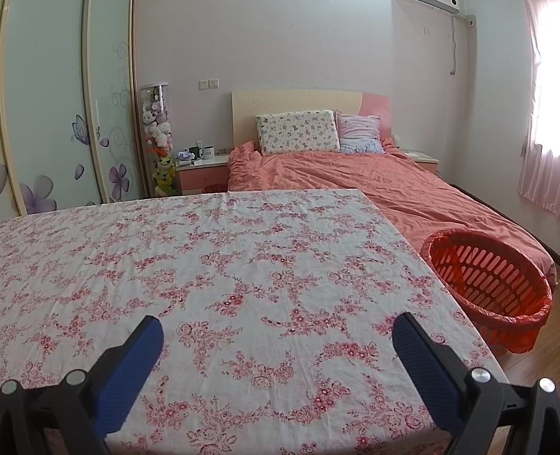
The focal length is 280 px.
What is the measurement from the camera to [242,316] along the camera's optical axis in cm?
30.4

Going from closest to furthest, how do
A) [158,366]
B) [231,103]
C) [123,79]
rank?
1. [158,366]
2. [123,79]
3. [231,103]

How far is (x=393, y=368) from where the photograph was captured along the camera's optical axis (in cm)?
23.2

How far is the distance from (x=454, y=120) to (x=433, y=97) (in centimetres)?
41.7

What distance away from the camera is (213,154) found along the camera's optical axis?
229.0cm

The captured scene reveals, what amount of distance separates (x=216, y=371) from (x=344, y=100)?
255.2cm

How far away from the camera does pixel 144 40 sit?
1867mm

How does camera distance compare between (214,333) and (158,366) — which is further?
(214,333)

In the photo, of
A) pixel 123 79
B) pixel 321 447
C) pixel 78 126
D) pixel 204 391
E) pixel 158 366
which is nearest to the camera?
pixel 321 447

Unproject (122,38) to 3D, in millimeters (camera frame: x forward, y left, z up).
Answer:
(1657, 1313, 1616)

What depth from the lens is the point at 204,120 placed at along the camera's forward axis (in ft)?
7.571

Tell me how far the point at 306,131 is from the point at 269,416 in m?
2.251

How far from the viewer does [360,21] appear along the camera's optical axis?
2.052 meters

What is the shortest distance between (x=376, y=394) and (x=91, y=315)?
345mm

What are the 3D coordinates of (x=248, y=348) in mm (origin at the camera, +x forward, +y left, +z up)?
(264, 33, -123)

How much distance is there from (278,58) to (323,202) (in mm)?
2130

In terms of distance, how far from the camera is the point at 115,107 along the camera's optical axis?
1.726 m

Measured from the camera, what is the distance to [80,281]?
1.143ft

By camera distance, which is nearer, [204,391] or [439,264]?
[204,391]

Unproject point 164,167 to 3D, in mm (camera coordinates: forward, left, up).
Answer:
(2224, 997, 525)

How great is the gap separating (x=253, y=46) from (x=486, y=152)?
259.4cm

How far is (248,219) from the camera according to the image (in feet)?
1.746

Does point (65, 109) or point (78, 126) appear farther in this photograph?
point (78, 126)
